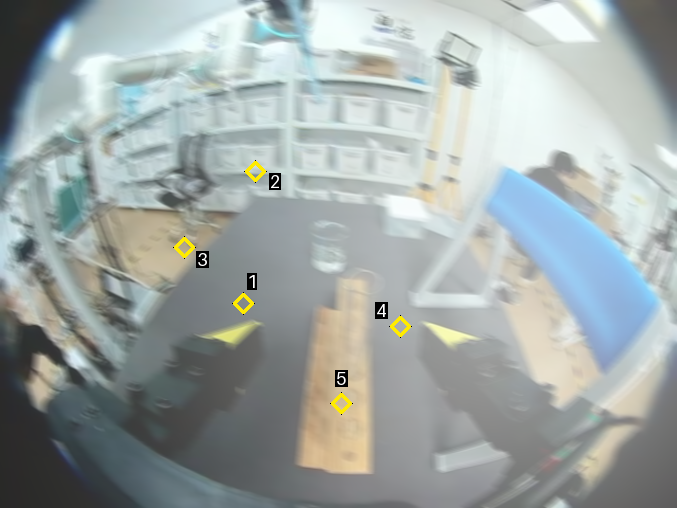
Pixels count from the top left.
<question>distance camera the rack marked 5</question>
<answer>0.165 m</answer>
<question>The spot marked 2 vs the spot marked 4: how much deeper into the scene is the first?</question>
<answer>1.482 m</answer>
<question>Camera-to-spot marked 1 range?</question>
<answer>0.356 m</answer>
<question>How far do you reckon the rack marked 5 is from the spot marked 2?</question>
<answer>2.010 m</answer>
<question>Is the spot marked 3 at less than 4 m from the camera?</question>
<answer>yes</answer>
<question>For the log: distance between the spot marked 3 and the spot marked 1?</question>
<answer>1.845 m</answer>
